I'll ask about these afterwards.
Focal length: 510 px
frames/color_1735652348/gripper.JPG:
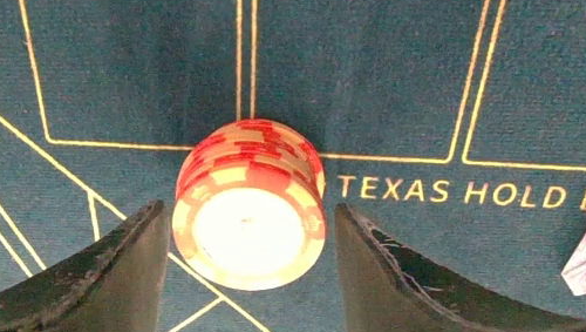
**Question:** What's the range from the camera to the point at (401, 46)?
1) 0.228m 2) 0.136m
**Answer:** 2) 0.136m

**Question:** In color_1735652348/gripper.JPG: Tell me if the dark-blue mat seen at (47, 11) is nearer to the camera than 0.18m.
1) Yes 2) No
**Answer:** 1) Yes

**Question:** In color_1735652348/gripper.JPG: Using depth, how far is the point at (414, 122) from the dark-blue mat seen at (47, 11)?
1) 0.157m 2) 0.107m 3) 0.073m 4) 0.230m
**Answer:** 2) 0.107m

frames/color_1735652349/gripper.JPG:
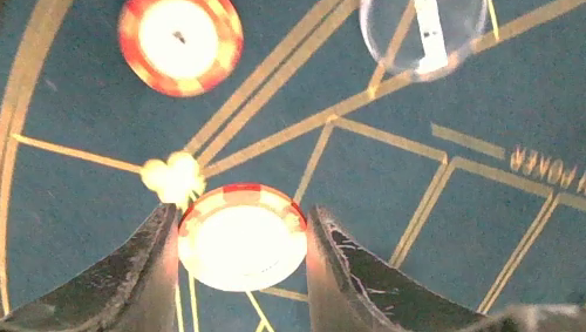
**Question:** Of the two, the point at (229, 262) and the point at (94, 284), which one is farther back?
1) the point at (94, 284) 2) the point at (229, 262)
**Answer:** 2) the point at (229, 262)

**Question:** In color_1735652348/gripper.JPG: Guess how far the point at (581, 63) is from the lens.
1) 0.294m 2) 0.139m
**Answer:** 2) 0.139m

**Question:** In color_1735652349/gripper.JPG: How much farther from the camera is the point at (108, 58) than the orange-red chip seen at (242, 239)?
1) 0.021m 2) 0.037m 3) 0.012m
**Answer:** 2) 0.037m

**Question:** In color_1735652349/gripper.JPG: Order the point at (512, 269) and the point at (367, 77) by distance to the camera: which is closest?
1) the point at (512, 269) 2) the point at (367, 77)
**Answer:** 2) the point at (367, 77)

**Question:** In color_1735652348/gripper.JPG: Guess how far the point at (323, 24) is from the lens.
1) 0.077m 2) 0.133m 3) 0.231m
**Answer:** 2) 0.133m

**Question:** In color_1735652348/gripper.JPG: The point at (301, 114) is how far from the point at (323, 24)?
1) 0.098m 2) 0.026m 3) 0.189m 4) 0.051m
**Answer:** 2) 0.026m

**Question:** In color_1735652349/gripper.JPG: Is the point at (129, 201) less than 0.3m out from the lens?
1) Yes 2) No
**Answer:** 1) Yes

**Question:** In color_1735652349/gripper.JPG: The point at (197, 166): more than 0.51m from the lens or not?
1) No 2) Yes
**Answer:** 1) No

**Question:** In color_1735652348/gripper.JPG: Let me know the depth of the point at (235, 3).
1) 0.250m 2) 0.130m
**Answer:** 2) 0.130m

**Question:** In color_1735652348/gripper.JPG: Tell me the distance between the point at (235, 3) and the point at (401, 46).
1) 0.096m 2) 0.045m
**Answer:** 2) 0.045m

